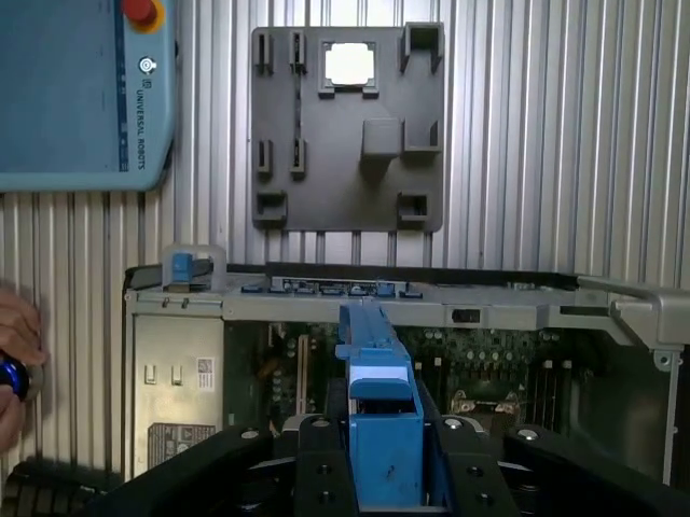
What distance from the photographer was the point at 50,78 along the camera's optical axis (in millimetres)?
428

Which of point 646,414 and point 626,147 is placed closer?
point 646,414

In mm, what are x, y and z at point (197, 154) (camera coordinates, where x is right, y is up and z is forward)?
(-159, 118, 459)

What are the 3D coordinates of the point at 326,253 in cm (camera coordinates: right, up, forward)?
(-2.0, 1.1, 46.8)

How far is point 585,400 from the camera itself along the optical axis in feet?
1.41

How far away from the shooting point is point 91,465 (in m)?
0.49

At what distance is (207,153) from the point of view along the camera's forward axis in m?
0.46

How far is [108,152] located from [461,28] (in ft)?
1.29

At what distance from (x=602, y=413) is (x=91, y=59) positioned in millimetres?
611

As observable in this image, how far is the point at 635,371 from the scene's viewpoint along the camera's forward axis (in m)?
0.34

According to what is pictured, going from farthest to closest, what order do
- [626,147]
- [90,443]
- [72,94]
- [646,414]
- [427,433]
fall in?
[90,443] → [626,147] → [72,94] → [646,414] → [427,433]

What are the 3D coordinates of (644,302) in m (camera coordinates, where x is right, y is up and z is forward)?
(0.219, -0.028, 0.307)

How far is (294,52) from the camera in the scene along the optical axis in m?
0.43

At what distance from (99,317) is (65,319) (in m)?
0.04

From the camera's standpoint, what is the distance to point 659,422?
0.31 meters

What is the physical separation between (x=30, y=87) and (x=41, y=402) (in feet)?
1.15

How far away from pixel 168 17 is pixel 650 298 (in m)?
0.49

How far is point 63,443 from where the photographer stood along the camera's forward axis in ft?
1.61

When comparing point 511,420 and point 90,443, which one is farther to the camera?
point 90,443

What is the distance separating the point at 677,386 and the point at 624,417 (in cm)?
7.5

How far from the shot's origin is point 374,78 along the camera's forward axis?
44.2 cm

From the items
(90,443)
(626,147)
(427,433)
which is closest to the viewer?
(427,433)
